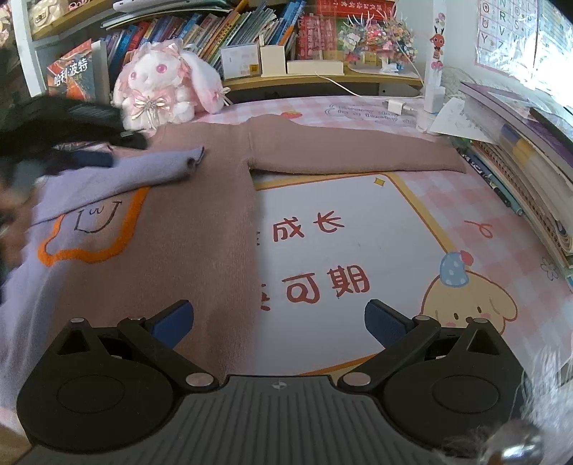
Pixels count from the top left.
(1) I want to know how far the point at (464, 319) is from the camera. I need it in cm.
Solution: Somewhere near 15.2 cm.
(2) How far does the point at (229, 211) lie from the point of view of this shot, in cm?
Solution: Close to 23.3 cm.
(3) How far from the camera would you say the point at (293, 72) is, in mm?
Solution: Close to 491 mm.
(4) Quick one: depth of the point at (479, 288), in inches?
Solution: Roughly 6.6 in from the viewpoint.
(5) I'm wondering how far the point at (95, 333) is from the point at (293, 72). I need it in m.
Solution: Approximately 0.581 m.
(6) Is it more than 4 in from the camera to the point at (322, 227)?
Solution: Yes
